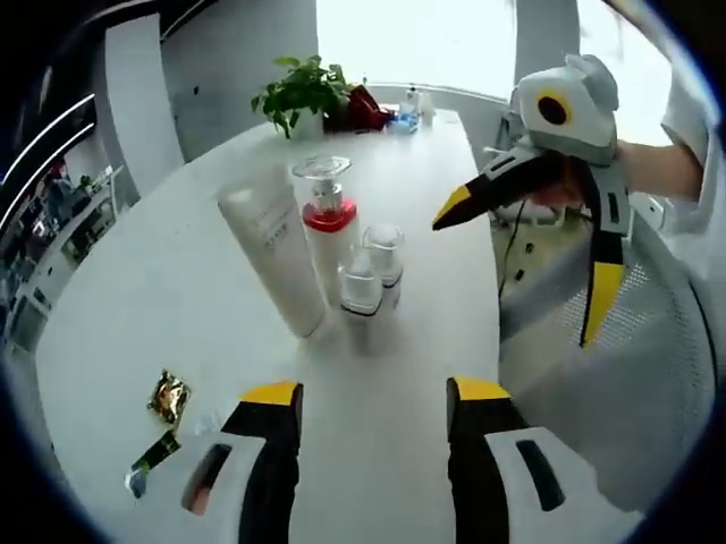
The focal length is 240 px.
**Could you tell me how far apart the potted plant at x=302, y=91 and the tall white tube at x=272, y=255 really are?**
30.7 inches

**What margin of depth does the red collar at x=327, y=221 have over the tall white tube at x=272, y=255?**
1.5 inches

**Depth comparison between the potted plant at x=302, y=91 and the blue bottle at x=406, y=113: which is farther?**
the blue bottle

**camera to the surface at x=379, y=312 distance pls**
7.5 inches

